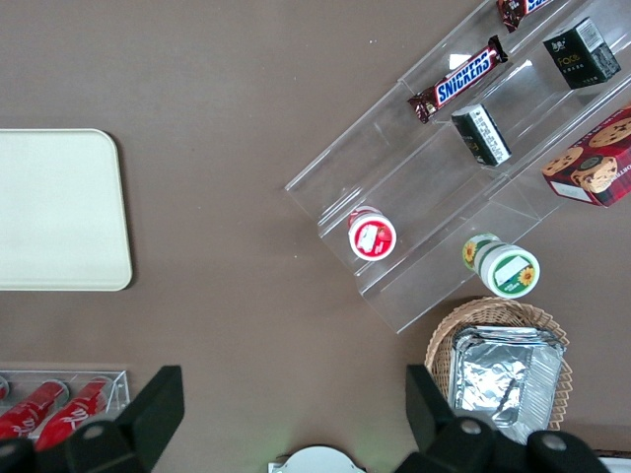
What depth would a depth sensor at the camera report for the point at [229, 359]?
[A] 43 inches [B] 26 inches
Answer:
B
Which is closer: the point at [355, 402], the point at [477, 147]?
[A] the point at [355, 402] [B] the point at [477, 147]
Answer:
B
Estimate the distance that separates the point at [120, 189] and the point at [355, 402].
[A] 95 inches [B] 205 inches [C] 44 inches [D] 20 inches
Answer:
D
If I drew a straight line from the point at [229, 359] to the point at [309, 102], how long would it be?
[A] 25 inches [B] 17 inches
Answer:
B
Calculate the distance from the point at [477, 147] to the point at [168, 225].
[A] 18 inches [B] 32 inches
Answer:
A
